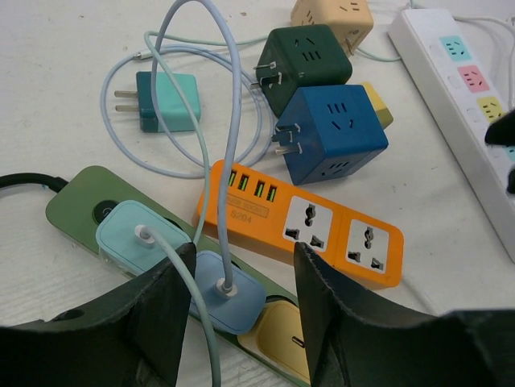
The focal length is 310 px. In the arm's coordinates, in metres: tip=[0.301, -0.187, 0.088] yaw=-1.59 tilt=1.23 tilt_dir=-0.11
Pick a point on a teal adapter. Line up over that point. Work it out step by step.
Teal adapter: at (174, 112)
Where the gripper would land: (219, 272)
Error right in the image ≈ -0.043 m
Error up in the image ≈ 0.110 m
Image right, in the arm's axes = (cos(yaw), sin(yaw)) = (cos(-1.59), sin(-1.59)) = (-0.019, -1.000)
Image up, in the arm's axes = (-sin(yaw), cos(yaw)) = (1.000, -0.019)
Move = error right * image right + error up * image up = -0.043 * (-0.019, -1.000) + 0.110 * (1.000, -0.019) = (0.111, 0.041) m
Goal = tip + move = (0.301, -0.187) + (0.111, 0.041) = (0.412, -0.146) m
Length of the move = sqrt(0.111^2 + 0.041^2) = 0.118 m
Lined up already (within 0.02 m)? 0.118 >= 0.02, so no
